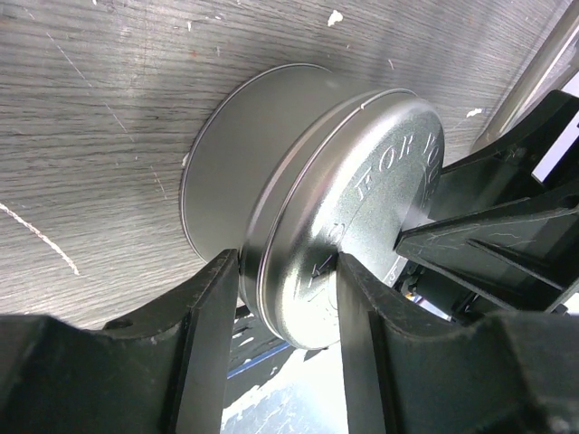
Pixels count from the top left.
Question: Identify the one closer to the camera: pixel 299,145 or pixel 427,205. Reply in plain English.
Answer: The nearer to the camera, of pixel 299,145 and pixel 427,205, is pixel 299,145.

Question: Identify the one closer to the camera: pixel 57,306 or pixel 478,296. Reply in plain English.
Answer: The nearer to the camera, of pixel 57,306 and pixel 478,296, is pixel 57,306.

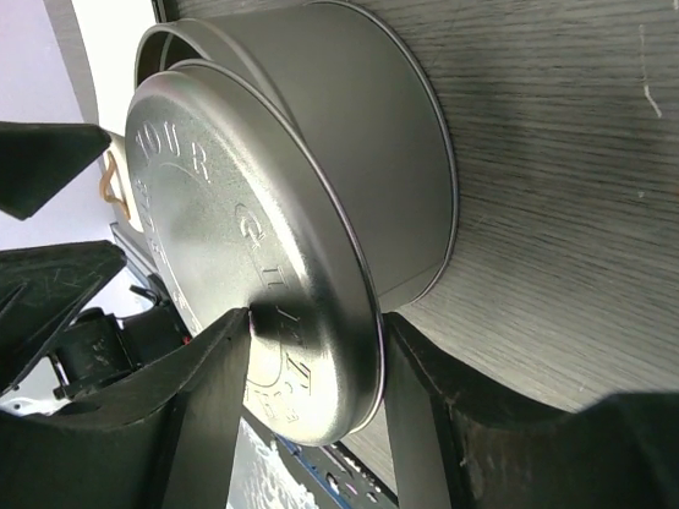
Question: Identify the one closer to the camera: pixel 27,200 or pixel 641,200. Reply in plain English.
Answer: The nearer to the camera, of pixel 27,200 and pixel 641,200, is pixel 641,200.

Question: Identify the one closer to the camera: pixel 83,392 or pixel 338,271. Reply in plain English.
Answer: The nearer to the camera, of pixel 83,392 and pixel 338,271, is pixel 338,271.

